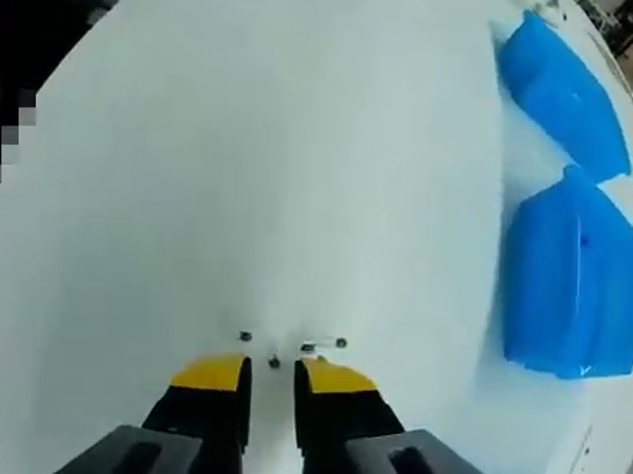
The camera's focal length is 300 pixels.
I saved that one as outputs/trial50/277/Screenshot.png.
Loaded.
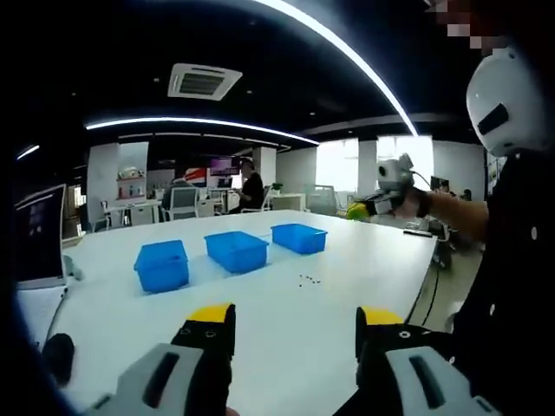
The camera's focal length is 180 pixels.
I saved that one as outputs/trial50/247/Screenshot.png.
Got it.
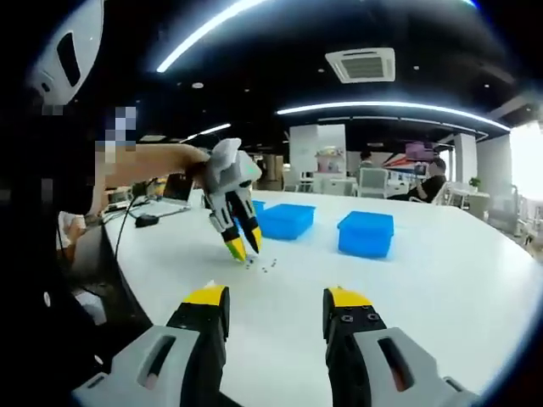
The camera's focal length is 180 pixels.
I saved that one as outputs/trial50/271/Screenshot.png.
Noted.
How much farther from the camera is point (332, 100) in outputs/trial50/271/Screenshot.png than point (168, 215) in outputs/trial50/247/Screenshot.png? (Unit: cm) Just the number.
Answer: 58.2
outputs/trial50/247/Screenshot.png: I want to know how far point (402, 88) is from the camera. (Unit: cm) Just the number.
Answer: 191.1
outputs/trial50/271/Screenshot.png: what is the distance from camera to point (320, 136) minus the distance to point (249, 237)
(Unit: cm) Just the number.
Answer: 362.4
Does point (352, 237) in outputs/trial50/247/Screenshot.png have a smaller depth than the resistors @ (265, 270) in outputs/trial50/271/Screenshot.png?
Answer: Nope.
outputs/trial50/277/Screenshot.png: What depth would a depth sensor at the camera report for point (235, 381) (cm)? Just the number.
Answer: 9.1
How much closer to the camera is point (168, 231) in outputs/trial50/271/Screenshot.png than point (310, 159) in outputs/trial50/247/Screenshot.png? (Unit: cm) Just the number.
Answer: 461.2
